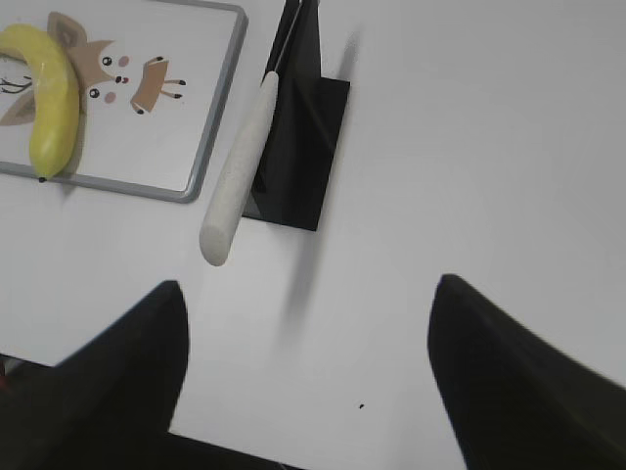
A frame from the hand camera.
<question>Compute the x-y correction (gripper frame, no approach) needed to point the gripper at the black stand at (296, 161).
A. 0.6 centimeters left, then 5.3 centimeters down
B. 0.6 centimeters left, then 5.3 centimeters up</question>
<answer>A</answer>
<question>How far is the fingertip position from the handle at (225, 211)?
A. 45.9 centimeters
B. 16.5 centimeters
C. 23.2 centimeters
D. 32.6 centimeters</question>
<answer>B</answer>
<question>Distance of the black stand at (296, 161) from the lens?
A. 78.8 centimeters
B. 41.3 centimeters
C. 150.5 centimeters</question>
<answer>B</answer>
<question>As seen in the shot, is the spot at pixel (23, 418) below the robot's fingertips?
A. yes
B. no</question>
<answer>A</answer>
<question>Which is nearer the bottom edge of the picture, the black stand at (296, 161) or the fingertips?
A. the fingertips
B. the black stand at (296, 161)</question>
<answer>A</answer>
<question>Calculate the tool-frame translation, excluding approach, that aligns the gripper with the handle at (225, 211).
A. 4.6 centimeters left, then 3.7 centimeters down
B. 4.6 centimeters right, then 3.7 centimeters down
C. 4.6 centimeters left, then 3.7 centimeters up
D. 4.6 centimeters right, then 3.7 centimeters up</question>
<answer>A</answer>
